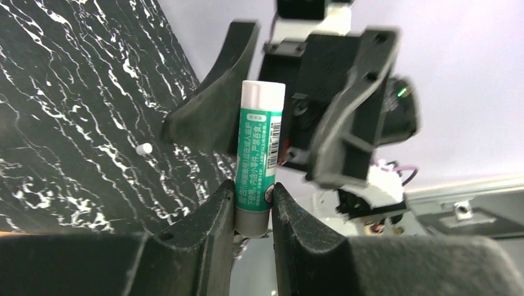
the glue stick at [262, 94] width, estimated (cm): 1.8
true length of the glue stick at [262, 94] (cm): 7.2
closer to viewer the small white cylinder at [144, 149] vs the glue stick at [262, 94]: glue stick
